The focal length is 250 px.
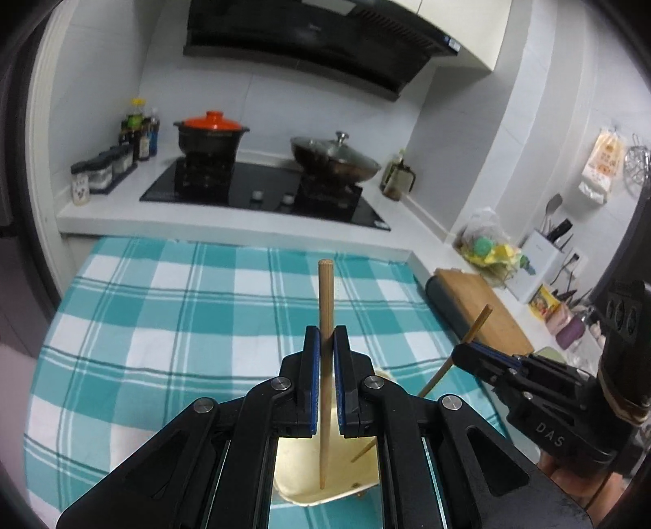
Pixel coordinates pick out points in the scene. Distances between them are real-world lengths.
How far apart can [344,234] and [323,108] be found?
0.62 meters

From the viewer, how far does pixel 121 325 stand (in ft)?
1.02

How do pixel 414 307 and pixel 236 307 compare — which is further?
pixel 414 307

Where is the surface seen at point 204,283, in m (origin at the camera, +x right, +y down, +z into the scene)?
(-0.230, 0.026, 0.448)

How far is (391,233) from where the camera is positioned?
0.76m

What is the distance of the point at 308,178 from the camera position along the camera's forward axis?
81.5 centimetres

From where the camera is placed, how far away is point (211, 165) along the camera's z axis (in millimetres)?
674

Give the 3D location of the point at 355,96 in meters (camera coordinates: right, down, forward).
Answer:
(0.135, -0.733, 0.878)

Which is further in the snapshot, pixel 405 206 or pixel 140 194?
pixel 405 206

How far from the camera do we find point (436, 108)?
2.842 ft

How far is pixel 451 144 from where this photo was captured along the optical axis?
2.654 ft

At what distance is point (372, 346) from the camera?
0.45 metres

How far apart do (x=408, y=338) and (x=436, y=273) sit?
221mm

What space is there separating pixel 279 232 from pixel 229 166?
348 millimetres

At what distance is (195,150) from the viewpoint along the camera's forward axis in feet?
1.98

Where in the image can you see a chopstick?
[325, 366]

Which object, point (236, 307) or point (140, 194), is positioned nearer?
point (236, 307)

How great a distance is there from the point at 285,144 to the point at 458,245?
0.81 metres
